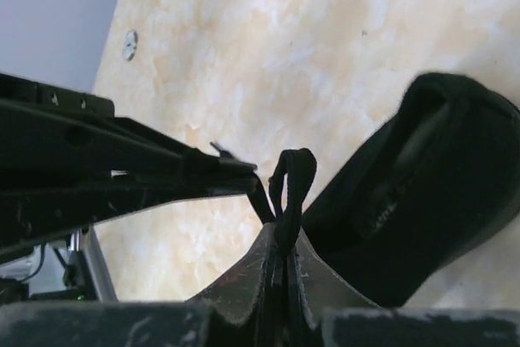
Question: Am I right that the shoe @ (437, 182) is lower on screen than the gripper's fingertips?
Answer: No

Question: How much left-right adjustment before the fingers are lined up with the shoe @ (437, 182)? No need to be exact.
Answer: Right 2 inches

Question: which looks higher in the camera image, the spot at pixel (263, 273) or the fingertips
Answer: The fingertips

